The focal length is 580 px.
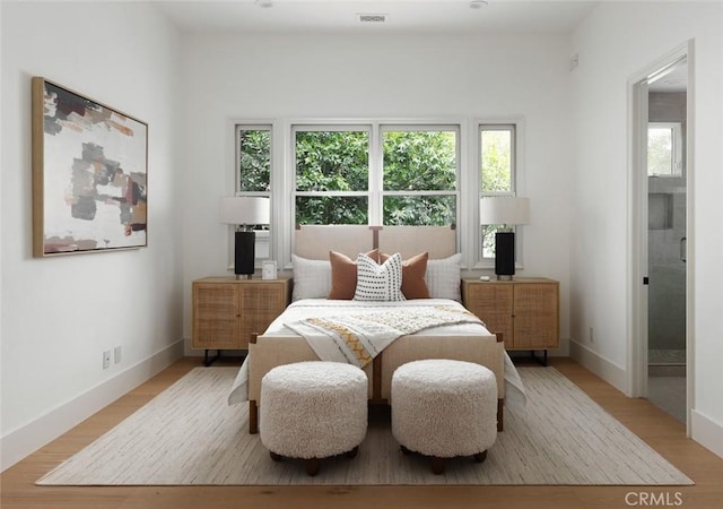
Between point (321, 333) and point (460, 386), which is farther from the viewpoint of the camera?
point (321, 333)

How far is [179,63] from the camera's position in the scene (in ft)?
17.7

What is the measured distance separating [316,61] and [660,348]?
151 inches

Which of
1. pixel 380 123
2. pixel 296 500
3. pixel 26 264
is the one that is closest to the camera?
pixel 296 500

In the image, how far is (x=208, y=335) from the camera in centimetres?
499

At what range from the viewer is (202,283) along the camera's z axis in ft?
16.3

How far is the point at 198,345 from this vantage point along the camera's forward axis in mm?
4988

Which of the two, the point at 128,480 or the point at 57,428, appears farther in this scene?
the point at 57,428

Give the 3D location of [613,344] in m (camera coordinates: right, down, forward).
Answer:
(1.91, 0.68, 4.43)

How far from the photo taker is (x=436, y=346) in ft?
11.2

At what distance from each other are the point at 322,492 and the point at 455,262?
299 centimetres

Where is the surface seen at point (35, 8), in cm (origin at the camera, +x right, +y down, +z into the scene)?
(-172, -130, 308)

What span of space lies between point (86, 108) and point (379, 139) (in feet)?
8.86

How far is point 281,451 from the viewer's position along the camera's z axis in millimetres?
2723

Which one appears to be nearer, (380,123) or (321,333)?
(321,333)

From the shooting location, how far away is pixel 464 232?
552cm

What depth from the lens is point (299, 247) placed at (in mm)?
5418

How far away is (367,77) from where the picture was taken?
5461 mm

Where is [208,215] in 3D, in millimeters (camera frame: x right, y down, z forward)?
(-1442, -367, 5500)

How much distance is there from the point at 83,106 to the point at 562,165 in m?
4.05

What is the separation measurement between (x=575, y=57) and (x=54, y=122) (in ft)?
14.0

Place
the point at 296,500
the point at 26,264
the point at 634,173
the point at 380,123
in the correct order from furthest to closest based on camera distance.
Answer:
the point at 380,123, the point at 634,173, the point at 26,264, the point at 296,500

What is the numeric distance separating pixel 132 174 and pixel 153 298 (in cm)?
105
